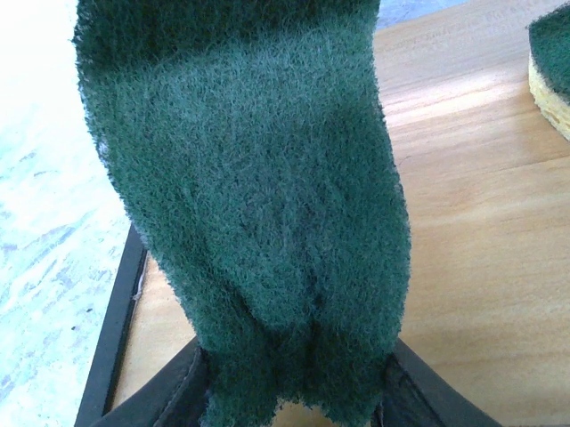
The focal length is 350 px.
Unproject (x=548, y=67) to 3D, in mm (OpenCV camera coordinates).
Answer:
(90, -51, 120)

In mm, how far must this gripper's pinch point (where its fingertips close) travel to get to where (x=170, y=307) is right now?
62

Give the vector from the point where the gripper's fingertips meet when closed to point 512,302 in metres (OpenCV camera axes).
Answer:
(0.062, -0.010, 0.004)

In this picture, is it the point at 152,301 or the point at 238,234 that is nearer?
the point at 238,234

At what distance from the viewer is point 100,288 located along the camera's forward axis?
0.562 ft

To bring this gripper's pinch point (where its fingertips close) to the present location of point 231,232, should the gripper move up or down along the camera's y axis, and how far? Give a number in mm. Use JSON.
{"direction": "up", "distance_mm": 31}

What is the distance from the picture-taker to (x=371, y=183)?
7.0 cm

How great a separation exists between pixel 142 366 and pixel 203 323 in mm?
66

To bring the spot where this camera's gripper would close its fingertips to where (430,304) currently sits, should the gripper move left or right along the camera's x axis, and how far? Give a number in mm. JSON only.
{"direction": "right", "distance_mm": 41}

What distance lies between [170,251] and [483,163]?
0.113m

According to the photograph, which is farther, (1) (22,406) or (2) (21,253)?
(2) (21,253)

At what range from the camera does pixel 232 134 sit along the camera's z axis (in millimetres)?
70

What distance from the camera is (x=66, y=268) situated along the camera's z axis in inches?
7.43

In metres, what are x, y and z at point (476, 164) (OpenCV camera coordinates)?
(0.070, -0.018, 0.128)

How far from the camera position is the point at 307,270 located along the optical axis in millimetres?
75

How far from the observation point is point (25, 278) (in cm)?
19.5

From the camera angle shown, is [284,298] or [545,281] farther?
[545,281]

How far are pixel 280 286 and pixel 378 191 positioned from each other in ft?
0.095

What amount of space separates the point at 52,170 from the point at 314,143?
26.1 cm

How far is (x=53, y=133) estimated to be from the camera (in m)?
0.292

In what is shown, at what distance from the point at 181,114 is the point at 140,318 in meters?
0.099

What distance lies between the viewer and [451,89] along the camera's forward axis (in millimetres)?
153

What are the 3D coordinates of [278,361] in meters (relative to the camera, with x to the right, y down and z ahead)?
(-0.002, 0.036, 0.084)

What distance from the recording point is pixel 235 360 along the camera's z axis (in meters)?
0.079

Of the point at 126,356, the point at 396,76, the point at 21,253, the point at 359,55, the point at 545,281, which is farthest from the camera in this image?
the point at 21,253

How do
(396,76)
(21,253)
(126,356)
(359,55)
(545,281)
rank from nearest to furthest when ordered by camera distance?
(359,55) → (545,281) → (126,356) → (396,76) → (21,253)

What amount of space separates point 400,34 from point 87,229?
20.9cm
